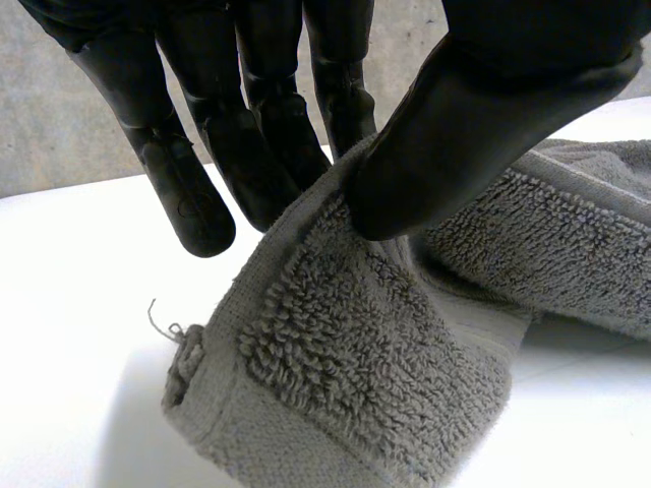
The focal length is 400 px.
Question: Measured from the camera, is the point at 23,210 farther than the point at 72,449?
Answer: Yes

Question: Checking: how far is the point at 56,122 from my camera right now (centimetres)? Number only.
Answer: 54.8

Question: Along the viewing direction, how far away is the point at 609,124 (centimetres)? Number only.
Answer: 60.7

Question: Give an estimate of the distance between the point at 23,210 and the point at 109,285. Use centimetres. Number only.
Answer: 30.0

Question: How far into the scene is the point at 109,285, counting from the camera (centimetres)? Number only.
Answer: 30.8

